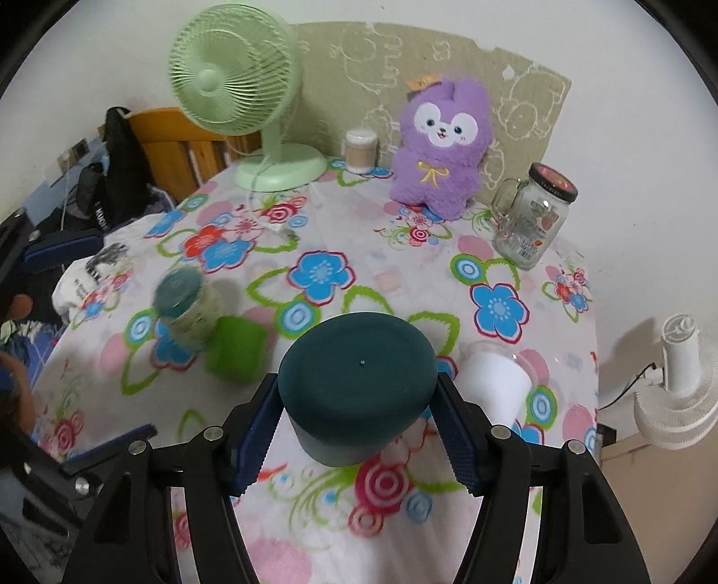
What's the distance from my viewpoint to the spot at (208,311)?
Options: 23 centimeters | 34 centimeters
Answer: 23 centimeters
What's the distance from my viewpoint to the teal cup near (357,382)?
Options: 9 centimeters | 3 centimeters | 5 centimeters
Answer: 9 centimeters
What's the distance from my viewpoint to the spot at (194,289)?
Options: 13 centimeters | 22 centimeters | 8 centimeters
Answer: 22 centimeters
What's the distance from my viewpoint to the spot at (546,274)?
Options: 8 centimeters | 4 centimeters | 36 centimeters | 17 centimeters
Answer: 36 centimeters
